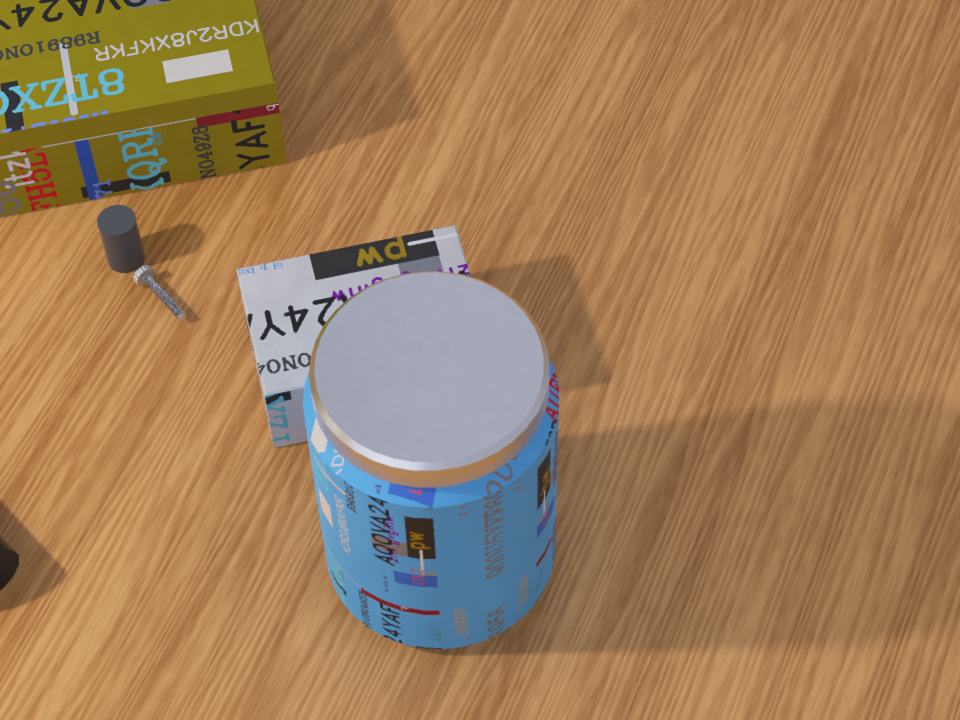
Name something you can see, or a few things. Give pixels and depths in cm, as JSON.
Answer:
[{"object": "bolt", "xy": [148, 279], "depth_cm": 90.4}, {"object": "cap", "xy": [121, 238], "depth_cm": 89.5}]

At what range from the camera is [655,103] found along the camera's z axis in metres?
0.96

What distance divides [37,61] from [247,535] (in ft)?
0.76

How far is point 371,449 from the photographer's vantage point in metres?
0.71

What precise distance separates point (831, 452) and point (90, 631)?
30.2 centimetres

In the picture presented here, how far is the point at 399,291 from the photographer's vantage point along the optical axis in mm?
743

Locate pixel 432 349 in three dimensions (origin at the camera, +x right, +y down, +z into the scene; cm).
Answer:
(-1.6, -0.4, 72.9)

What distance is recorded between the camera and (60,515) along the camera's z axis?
847 millimetres

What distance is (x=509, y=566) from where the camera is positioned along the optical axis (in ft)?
2.53

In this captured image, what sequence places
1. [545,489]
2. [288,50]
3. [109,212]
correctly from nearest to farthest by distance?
[545,489] < [109,212] < [288,50]

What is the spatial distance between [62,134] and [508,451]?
291 millimetres

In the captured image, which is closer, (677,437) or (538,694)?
(538,694)

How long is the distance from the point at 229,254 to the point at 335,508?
204mm

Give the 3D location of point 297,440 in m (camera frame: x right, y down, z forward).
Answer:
(-0.074, 0.033, 0.862)

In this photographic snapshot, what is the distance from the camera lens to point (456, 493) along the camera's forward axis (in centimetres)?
71.7

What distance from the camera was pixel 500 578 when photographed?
30.42 inches

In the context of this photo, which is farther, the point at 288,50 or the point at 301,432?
the point at 288,50

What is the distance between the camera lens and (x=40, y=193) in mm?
925
